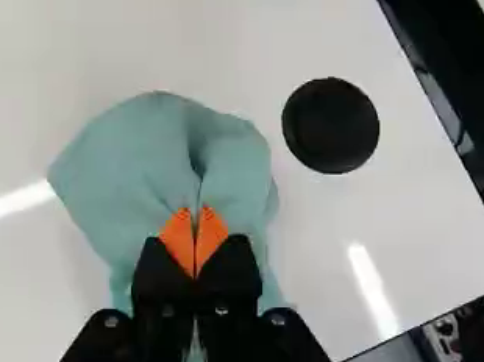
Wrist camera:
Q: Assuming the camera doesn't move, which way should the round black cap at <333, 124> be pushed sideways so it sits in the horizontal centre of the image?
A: left
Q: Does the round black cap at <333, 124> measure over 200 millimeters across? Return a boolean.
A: false
